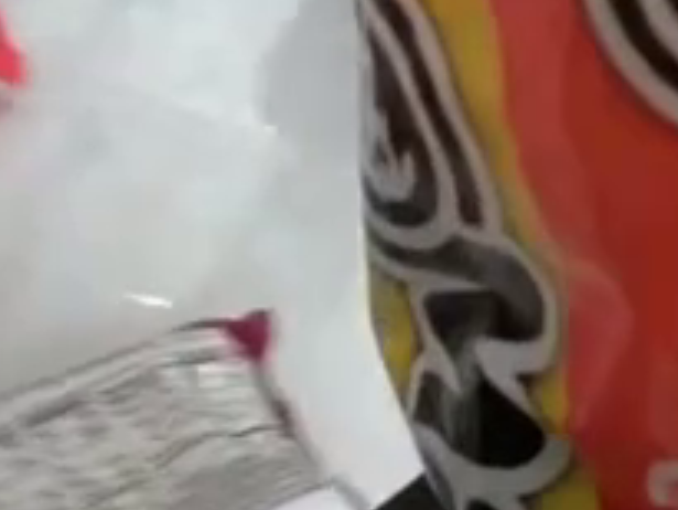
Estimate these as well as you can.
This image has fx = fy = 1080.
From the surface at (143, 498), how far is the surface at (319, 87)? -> 20 centimeters
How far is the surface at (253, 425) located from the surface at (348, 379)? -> 8 centimeters
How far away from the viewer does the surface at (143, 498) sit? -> 23 centimeters
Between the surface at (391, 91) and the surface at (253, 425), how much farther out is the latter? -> 18 centimeters
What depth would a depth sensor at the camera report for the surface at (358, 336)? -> 33 centimeters
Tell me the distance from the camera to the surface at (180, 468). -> 23 centimeters
